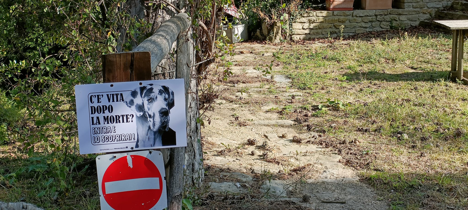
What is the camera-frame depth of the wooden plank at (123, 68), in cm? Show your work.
Edge pixels: (102, 68), (150, 65)
Real size across the view ≈ 17.5 cm
Size in the image = √((150 - 102)² + (68 - 65)²) = 48 px
Focal length ≈ 380 px
Depth = focal length · real size / size in the image = 380 · 17.5 / 48 = 138.5 cm
